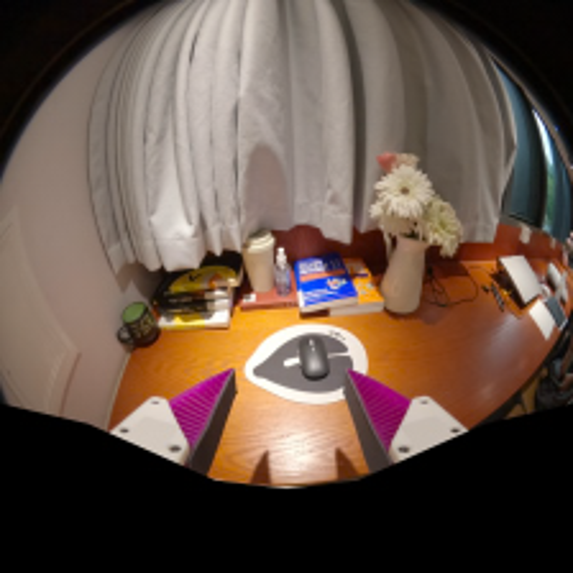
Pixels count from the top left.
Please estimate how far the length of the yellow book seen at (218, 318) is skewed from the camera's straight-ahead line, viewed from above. 88 deg
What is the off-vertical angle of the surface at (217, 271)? 87 deg
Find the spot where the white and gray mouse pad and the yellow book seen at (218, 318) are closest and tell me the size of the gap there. 10.6 cm
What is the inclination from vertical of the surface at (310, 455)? 90 deg
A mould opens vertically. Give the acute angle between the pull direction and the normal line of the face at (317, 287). 8 deg
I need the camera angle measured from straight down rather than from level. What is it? 52 deg
